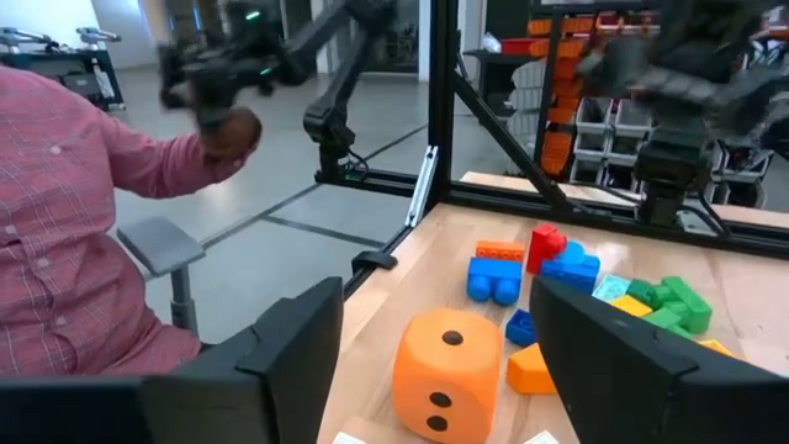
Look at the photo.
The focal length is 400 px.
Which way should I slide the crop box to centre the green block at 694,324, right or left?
right
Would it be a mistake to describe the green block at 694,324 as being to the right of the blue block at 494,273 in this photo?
no
